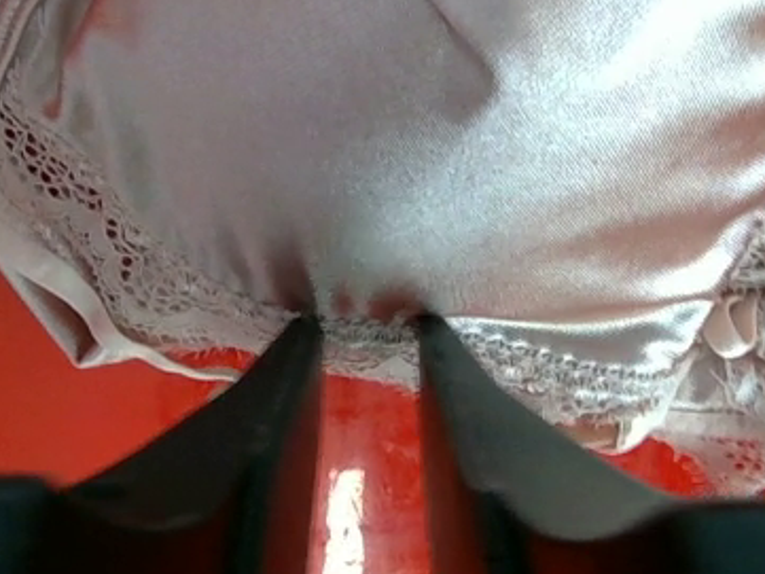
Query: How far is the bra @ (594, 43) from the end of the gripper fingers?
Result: 66 mm
